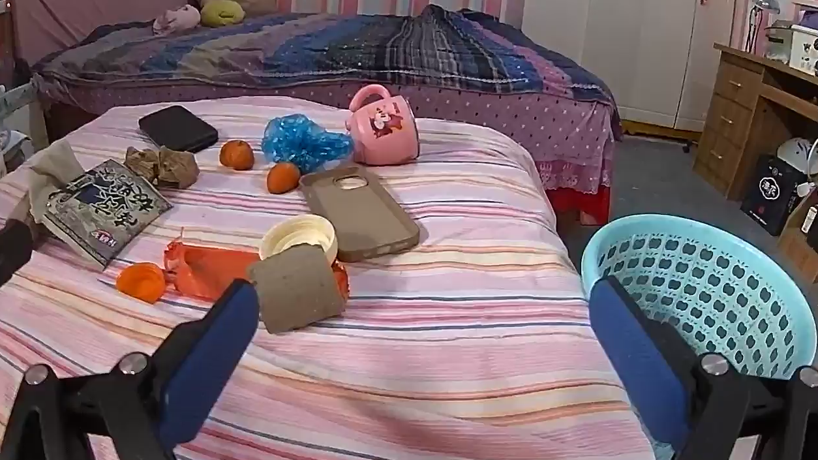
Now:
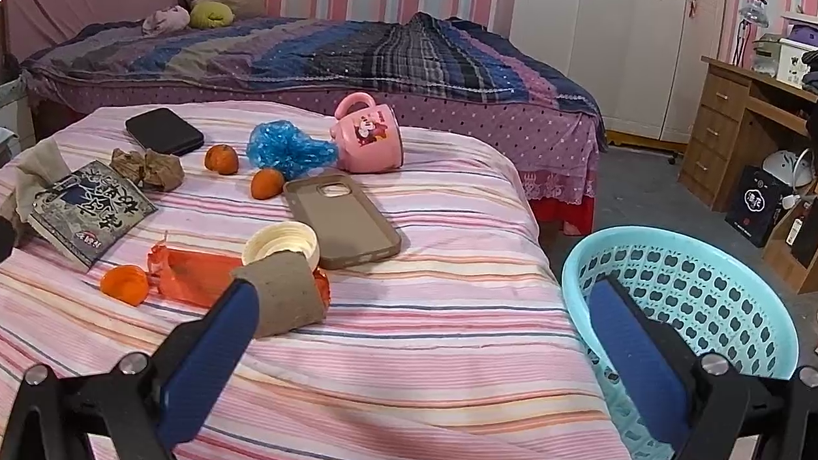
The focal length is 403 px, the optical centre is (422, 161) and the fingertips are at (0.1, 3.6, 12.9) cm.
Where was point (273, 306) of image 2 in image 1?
[291, 300]
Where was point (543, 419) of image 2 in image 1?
[564, 410]
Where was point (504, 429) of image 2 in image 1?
[526, 420]
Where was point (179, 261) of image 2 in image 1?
[196, 258]
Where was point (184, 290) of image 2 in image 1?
[201, 286]
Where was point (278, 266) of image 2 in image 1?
[295, 260]
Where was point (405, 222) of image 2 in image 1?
[423, 212]
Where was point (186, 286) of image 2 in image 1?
[203, 282]
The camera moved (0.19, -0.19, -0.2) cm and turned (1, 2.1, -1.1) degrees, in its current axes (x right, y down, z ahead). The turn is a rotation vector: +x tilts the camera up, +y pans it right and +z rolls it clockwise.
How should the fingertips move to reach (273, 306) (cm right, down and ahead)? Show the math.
In image 1: (291, 300)
Lens distortion: too large to triangulate
Depth by eye ≈ 22.9 cm
Right of the camera ≈ -9.3 cm
Down from the camera ≈ 9.1 cm
From the fingertips = (right, down, depth) - fingertips = (-9.3, 9.1, 22.9) - (0.1, 3.6, 12.9) = (-9.4, 5.5, 10.0) cm
Would closing now pinch that exact spot? no
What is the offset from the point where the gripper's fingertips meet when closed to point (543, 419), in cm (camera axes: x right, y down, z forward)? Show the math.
In image 1: (564, 410)
Lens distortion: too large to triangulate
Depth by eye ≈ 18.8 cm
Right of the camera ≈ 7.0 cm
Down from the camera ≈ 14.8 cm
From the fingertips = (right, down, depth) - fingertips = (7.0, 14.8, 18.8) - (0.1, 3.6, 12.9) = (6.9, 11.2, 5.9) cm
Would closing now pinch that exact spot? no
